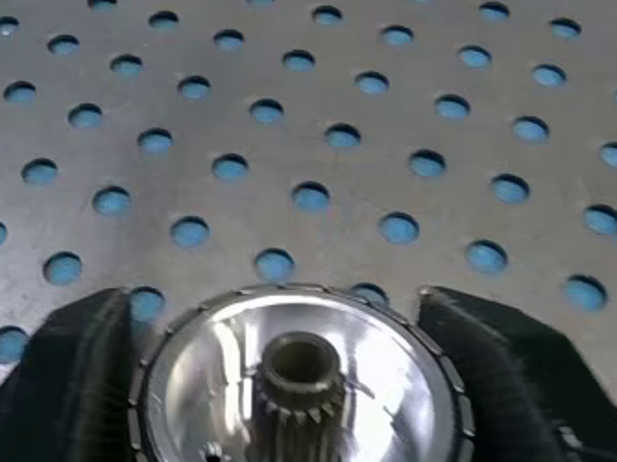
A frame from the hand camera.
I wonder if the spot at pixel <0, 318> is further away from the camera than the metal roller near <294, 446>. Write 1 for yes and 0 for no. 1
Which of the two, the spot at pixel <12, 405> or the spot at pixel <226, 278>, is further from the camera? the spot at pixel <226, 278>
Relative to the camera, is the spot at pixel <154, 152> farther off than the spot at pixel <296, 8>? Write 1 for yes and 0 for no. 0
